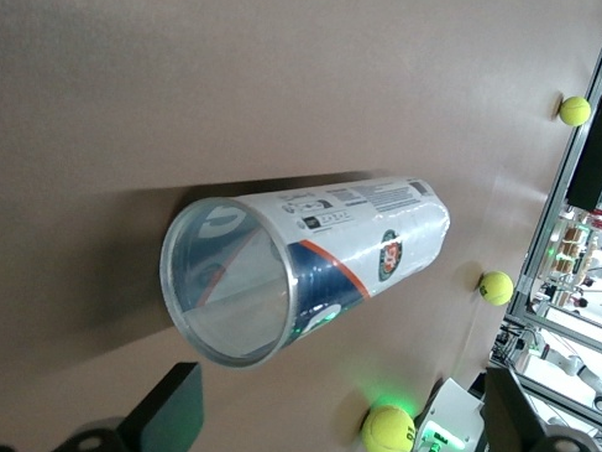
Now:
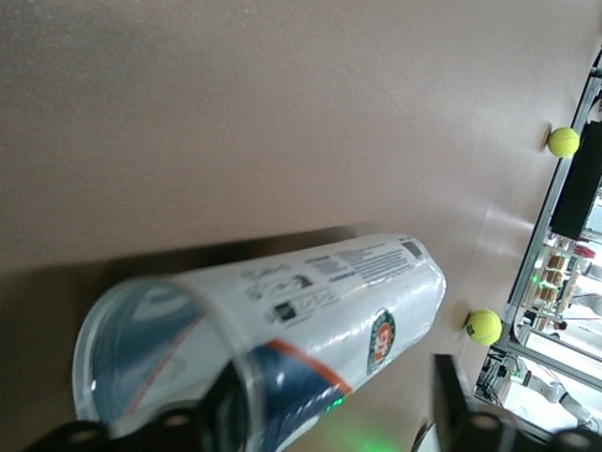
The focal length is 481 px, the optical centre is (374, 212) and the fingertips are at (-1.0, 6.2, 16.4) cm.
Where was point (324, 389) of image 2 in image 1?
[345, 281]
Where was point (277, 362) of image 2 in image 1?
[308, 253]
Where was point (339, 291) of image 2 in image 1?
[354, 213]
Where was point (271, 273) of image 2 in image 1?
[300, 197]
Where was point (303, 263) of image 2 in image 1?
[325, 192]
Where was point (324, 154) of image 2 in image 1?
[343, 106]
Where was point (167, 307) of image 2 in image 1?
[223, 229]
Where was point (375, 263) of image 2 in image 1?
[384, 195]
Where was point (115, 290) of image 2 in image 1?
[191, 207]
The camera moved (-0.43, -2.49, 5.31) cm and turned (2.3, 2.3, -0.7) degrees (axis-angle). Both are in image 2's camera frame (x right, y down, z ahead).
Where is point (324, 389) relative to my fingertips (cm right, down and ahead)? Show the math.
Same point in image 1: (345, 281)
Lens distortion: small
With the camera's turn undone = (345, 281) rotated by (-2.3, -2.3, 0.7) degrees = (324, 301)
Shift in y = 301 − 389 = -88 px
Pixels from centre = 301 − 212 = 89 px
Depth = (focal length × move down − pixels from centre × move ahead) ÷ shift = (481 × (-2.49) − 89 × 5.31) ÷ (-88) = (-1197.69 − 472.59) ÷ (-88) = -1670.28 ÷ (-88) = 19.0 cm
Right of the camera = (x − centre x) × depth ÷ focal length = (324 − 374) × 19.0 ÷ 481 = -2.0 cm
Down from the camera = (y − centre y) × depth ÷ focal length = (389 − 212) × 19.0 ÷ 481 = 7.0 cm
From the fingertips = (right, down, depth) − fingertips = (-2.0, 7.0, 19.0) − (-1.0, 6.2, 16.4) = (-1.0, 0.8, 2.6) cm
Between the fingers? no
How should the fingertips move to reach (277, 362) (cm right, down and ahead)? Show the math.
Same point in image 1: (308, 253)
Lens distortion: small
With the camera's turn undone = (308, 253) rotated by (-2.3, -2.3, 0.7) degrees = (287, 272)
Shift in y = 272 − 362 = -90 px
Pixels from centre = 272 − 212 = 60 px
Depth = (focal length × move down − pixels from centre × move ahead) ÷ shift = (481 × (-2.49) − 60 × 5.31) ÷ (-90) = (-1197.69 − 318.6) ÷ (-90) = -1516.29 ÷ (-90) = 16.8 cm
Right of the camera = (x − centre x) × depth ÷ focal length = (277 − 374) × 16.8 ÷ 481 = -3.4 cm
Down from the camera = (y − centre y) × depth ÷ focal length = (362 − 212) × 16.8 ÷ 481 = 5.2 cm
From the fingertips = (right, down, depth) − fingertips = (-3.4, 5.2, 16.8) − (-1.0, 6.2, 16.4) = (-2.4, -1.0, 0.4) cm
Between the fingers? maybe
